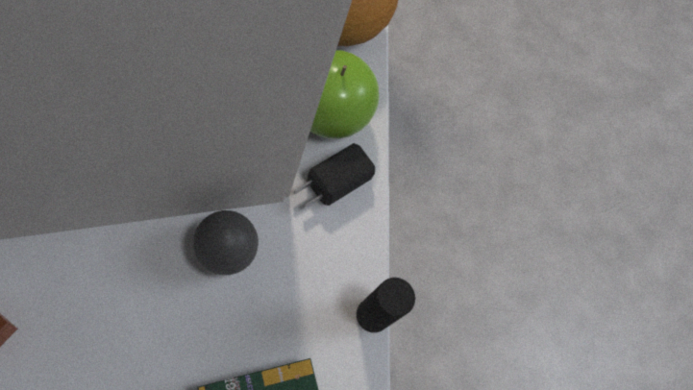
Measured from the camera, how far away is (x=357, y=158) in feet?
1.592

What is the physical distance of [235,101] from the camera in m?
0.327

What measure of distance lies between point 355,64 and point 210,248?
160mm

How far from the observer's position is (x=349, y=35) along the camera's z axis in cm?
49.7

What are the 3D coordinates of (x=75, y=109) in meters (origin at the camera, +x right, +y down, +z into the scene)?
(-0.122, -0.038, 0.303)

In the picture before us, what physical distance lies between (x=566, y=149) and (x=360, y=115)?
38.01 inches

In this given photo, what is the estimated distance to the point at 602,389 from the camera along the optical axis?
3.902ft

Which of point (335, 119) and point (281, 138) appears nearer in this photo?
point (281, 138)

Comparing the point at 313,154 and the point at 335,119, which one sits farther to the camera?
the point at 313,154

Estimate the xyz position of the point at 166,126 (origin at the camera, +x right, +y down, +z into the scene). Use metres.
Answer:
(-0.090, -0.034, 0.337)

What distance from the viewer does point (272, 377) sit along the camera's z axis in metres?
0.418

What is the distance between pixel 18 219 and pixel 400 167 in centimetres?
90.3

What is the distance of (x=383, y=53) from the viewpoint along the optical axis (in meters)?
0.546

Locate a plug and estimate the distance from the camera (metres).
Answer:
[338,175], 0.478 metres

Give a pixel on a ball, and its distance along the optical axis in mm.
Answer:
[225,242], 426 mm

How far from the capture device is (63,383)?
0.420 metres

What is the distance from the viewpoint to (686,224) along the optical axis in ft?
4.377

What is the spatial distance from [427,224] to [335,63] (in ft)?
2.606

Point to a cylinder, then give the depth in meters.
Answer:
(385, 304), 0.410 meters
